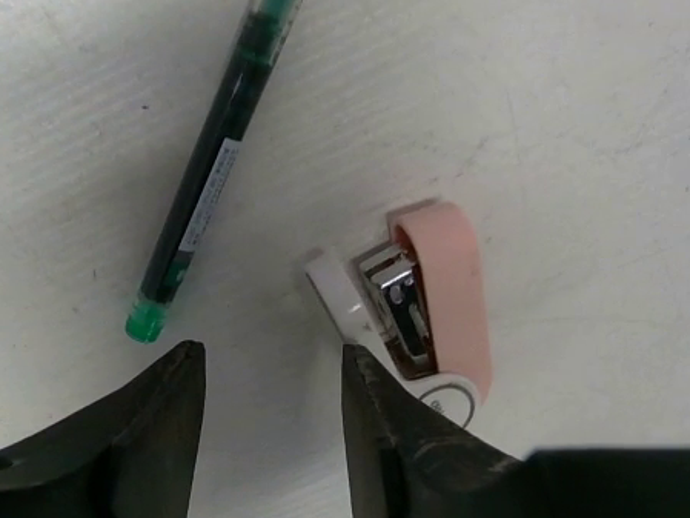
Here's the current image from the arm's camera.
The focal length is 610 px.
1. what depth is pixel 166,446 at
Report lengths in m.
It's about 0.101 meters away.
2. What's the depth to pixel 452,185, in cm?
Close to 16.9 centimeters.
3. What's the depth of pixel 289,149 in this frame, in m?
Pixel 289,149 sits about 0.150 meters away.
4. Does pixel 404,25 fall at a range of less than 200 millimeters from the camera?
Yes.
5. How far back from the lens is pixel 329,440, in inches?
The camera is 7.8 inches from pixel 329,440.
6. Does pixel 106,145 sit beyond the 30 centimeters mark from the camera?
No.
